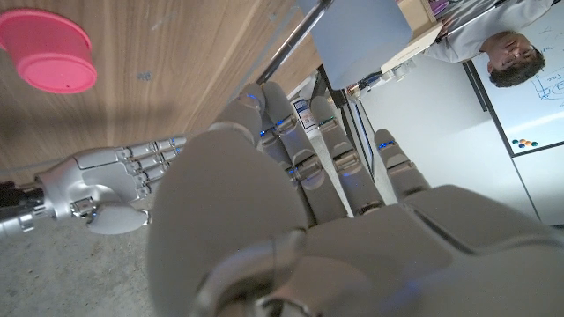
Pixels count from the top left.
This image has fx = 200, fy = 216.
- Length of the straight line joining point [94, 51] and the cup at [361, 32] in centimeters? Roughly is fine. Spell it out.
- Thirty-one centimetres
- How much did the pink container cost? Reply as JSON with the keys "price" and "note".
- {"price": null, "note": "The price can't be told from the photo."}
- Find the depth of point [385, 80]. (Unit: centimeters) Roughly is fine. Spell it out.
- One hundred eighty-seven centimetres
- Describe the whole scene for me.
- The view is tilted and looks past a large grey robot hand, with a second silver robot hand at the left near a wood-grain surface that has a pink container on it. At the upper right, a person with dark hair appears nearly upside down in front of a whiteboard with some writing and colourful round spots on it. A grey floor shows at the lower left.
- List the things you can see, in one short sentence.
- I can see two robot hands, a pink container, a wooden surface, a person and a whiteboard.
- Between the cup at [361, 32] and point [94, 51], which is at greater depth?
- Point [94, 51]
